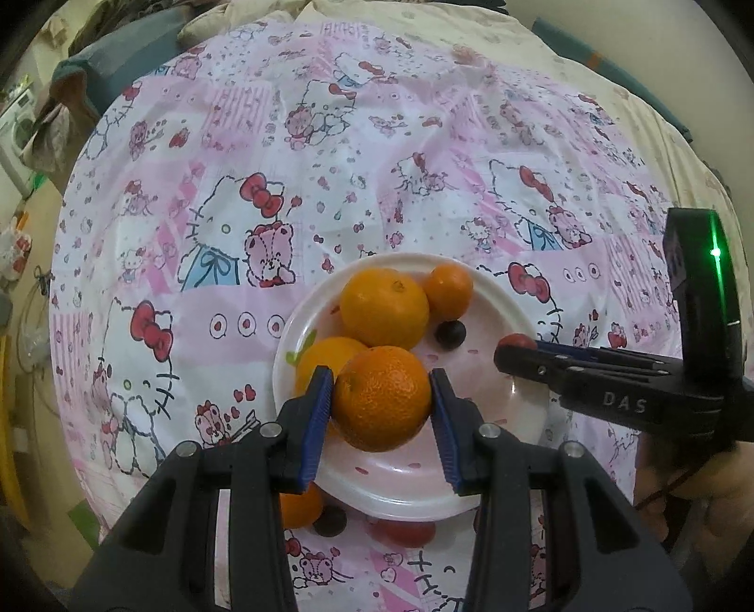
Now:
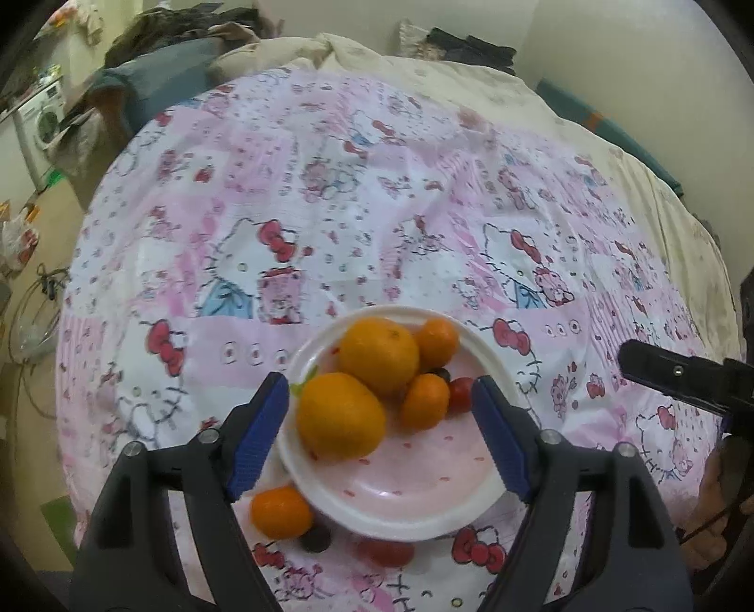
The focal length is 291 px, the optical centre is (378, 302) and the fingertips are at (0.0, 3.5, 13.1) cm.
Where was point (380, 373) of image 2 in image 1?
[385, 332]
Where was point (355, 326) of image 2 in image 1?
[354, 280]
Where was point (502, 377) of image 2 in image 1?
[521, 328]
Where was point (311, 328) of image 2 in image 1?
[305, 287]
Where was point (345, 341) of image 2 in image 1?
[344, 298]
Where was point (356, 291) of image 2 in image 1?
[354, 240]
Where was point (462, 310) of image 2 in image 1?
[474, 253]
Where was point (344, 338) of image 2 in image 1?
[343, 295]
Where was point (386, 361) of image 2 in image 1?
[391, 318]
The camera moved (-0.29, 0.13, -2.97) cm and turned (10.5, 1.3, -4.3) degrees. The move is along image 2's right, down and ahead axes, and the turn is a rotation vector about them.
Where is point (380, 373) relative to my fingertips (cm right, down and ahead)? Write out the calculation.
Same point in image 1: (385, 332)
Lens distortion: too large to triangulate
Depth ~ 20.4 cm
Right of the camera = (x - centre x) * depth / focal length = (380 - 378) * 20.4 / 291 = 0.1 cm
Down from the camera = (y - centre y) * depth / focal length = (373 - 302) * 20.4 / 291 = 5.0 cm
From the fingertips = (right, down, depth) - fingertips = (0.1, 5.0, 20.4) - (0.0, 3.5, 13.1) = (0.1, 1.5, 7.3) cm
Between the fingers? no
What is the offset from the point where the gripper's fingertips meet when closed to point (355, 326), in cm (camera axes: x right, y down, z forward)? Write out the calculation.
Same point in image 1: (354, 280)
Lens distortion: small
Without the rotation = (354, 280) rotated by (-10.5, -1.3, 4.3) degrees = (347, 331)
Parallax in x = 347 - 355 = -8 px, too small to triangulate
Depth ~ 22.1 cm
Right of the camera = (x - centre x) * depth / focal length = (355 - 378) * 22.1 / 291 = -1.7 cm
Down from the camera = (y - centre y) * depth / focal length = (326 - 302) * 22.1 / 291 = 1.8 cm
From the fingertips = (right, down, depth) - fingertips = (-1.7, 1.8, 22.1) - (0.0, 3.5, 13.1) = (-1.7, -1.7, 9.0) cm
Between the fingers? no
